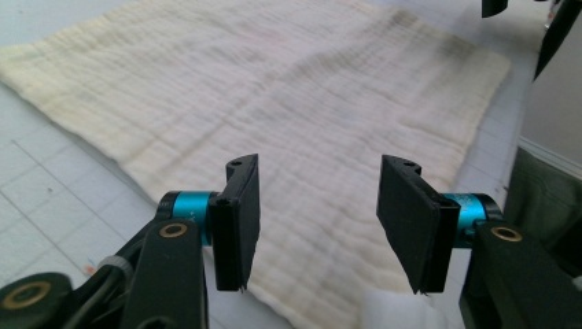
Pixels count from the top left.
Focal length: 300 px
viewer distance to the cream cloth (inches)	7.9
